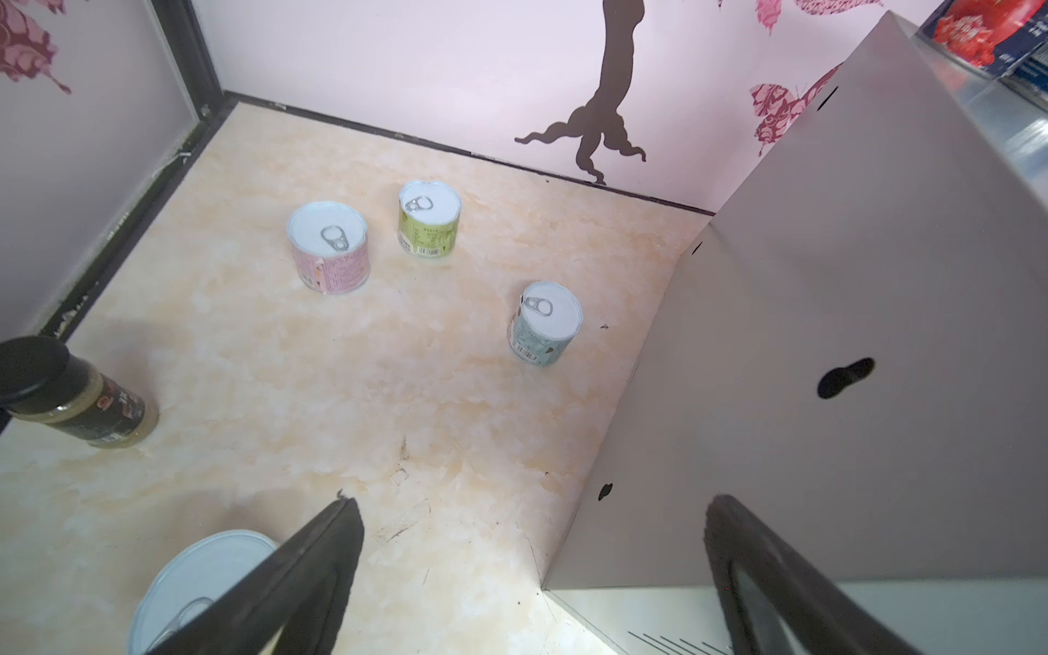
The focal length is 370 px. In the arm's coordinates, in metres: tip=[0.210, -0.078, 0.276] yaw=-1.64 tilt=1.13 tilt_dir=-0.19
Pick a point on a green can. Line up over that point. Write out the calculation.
Green can: pixel (431, 203)
Where the gripper would land: (440, 582)
Gap right in the picture ≈ -0.065 m
Gap up in the picture ≈ 0.354 m
Picture right, in the arm's axes = (cos(yaw), sin(yaw)) = (cos(-1.64), sin(-1.64)) = (-0.069, -0.998)
Picture up, in the arm's axes = (-sin(yaw), cos(yaw)) = (0.998, -0.069)
Move = gap right · picture right + gap up · picture up = -0.065 · (-0.069, -0.998) + 0.354 · (0.998, -0.069) = (0.358, 0.040) m
Goal = tip + move = (0.210, -0.078) + (0.358, 0.040) = (0.568, -0.038) m
Distance to move = √(0.358² + 0.040²) = 0.360 m
Lined up before moving (within 0.02 m)? 0.360 ≥ 0.02, so no
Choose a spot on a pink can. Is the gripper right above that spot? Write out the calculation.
Pink can: pixel (325, 226)
Where the gripper would land: (440, 582)
Gap right in the picture ≈ -0.163 m
Gap up in the picture ≈ 0.283 m
Picture right, in the arm's axes = (cos(yaw), sin(yaw)) = (cos(-1.64), sin(-1.64)) = (-0.069, -0.998)
Picture up, in the arm's axes = (-sin(yaw), cos(yaw)) = (0.998, -0.069)
Move = gap right · picture right + gap up · picture up = -0.163 · (-0.069, -0.998) + 0.283 · (0.998, -0.069) = (0.294, 0.143) m
Goal = tip + move = (0.210, -0.078) + (0.294, 0.143) = (0.504, 0.065) m
Distance to move = √(0.294² + 0.143²) = 0.327 m
Lined up (within 0.02 m)? 0.327 ≥ 0.02, so no
